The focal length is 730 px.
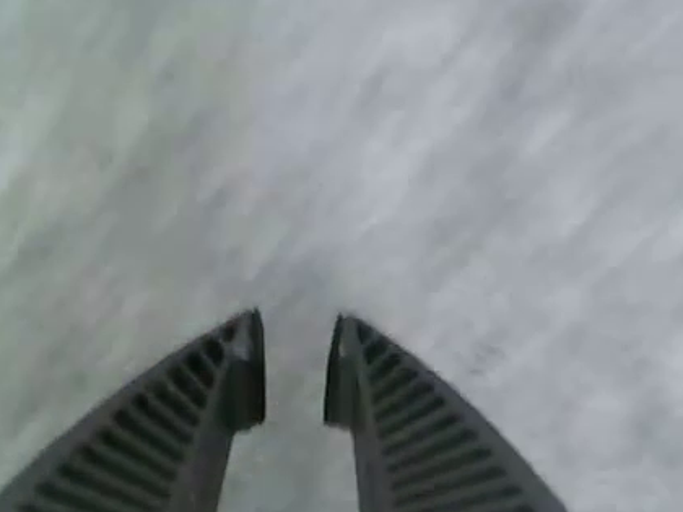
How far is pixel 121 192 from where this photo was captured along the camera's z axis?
152mm

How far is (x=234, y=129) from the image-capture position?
0.526ft

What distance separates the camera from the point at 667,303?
165 millimetres

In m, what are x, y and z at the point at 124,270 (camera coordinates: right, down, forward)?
(-0.044, 0.003, 0.148)

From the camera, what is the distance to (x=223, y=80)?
0.534ft

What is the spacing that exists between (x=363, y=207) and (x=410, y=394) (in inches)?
2.33

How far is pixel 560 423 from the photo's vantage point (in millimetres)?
155

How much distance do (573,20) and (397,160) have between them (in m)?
0.060

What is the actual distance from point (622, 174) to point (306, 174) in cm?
7.4

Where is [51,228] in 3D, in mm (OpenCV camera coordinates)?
(-59, -6, 148)

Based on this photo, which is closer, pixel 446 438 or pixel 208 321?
pixel 446 438

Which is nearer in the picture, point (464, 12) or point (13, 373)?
point (13, 373)

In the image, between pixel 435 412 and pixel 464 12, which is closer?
pixel 435 412

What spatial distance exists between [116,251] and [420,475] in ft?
0.273

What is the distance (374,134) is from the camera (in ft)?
0.543

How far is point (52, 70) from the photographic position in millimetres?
157

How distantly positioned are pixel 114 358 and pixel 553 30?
0.420 ft

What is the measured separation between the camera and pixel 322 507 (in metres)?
0.144

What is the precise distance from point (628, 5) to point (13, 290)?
159 mm

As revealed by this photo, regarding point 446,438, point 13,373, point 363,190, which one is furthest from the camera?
point 363,190

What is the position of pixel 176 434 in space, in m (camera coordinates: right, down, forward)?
(-0.022, 0.024, 0.101)

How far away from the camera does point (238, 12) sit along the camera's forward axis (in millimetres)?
167

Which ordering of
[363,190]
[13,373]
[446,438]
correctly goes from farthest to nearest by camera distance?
[363,190]
[13,373]
[446,438]
